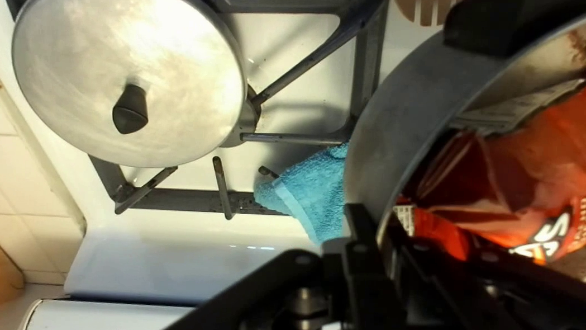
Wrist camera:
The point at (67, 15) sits twenty-five centimetres from the camera.
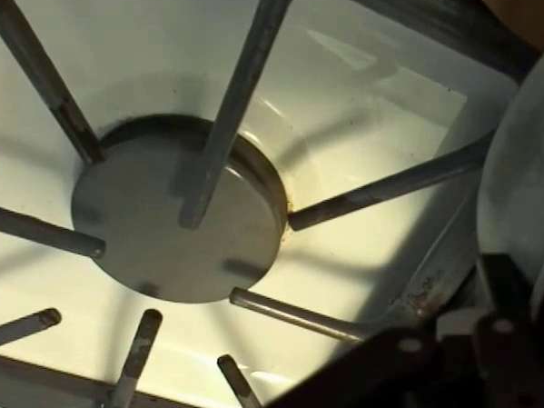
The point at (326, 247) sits thirty centimetres from the camera.
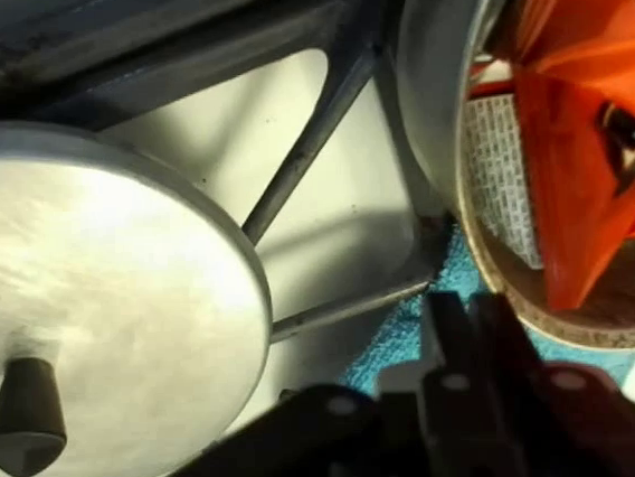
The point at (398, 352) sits thirty centimetres from the camera.
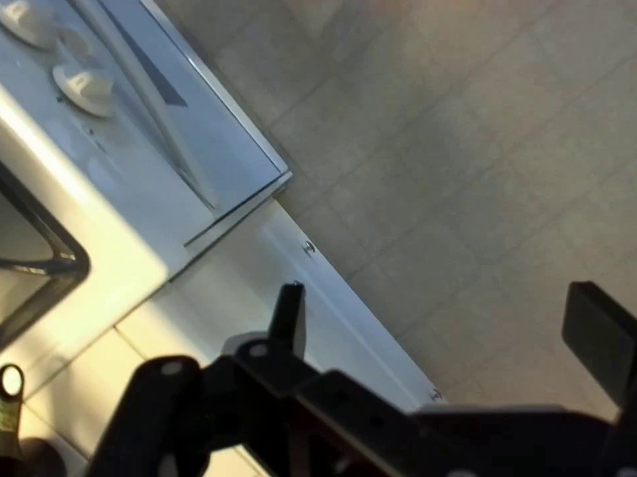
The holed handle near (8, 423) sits forty-one centimetres from the camera.
